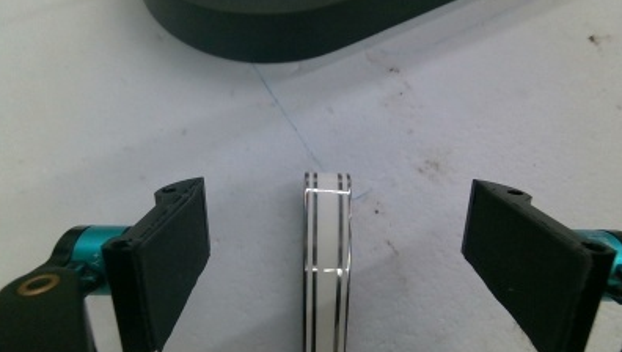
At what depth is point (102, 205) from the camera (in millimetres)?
138

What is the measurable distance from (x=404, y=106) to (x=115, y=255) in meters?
0.139

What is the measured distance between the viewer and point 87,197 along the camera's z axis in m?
0.139

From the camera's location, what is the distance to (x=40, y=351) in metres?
0.045

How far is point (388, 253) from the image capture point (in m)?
0.136

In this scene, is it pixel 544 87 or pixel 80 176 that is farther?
pixel 544 87

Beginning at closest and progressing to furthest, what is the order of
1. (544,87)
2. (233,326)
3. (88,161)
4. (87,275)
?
(87,275), (233,326), (88,161), (544,87)

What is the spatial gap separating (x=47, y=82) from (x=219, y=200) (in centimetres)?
10.6

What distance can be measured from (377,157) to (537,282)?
0.287ft

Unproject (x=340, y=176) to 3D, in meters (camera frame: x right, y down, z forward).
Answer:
(0.011, 0.000, 0.130)

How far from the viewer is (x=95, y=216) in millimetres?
136

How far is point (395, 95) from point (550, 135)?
2.95 inches

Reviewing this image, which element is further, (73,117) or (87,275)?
(73,117)

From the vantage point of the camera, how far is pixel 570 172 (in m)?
0.155

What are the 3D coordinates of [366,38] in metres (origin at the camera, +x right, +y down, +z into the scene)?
(0.029, -0.072, 0.181)

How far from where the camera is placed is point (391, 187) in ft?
0.484

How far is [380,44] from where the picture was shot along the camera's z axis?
0.588ft

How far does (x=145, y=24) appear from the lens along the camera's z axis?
177 mm

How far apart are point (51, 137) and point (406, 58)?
0.566 feet

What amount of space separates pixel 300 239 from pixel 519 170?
10.3 cm

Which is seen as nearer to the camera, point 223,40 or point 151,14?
point 223,40

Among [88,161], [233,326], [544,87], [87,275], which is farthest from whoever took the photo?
[544,87]

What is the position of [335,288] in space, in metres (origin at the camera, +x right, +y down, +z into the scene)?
(0.008, 0.038, 0.114)
